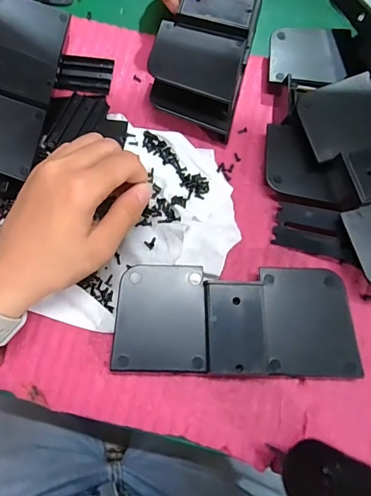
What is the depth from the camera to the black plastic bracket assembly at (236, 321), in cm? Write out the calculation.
Edges: (115, 318), (352, 324)
Actual size across the line of sight ~ 16.6 cm
Size in pixels = sqrt((352 - 115)**2 + (324 - 318)**2) = 237 px
Focal length ~ 410 px
Distance = focal length * actual size / size in pixels = 410 * 16.6 / 237 = 28.7 cm
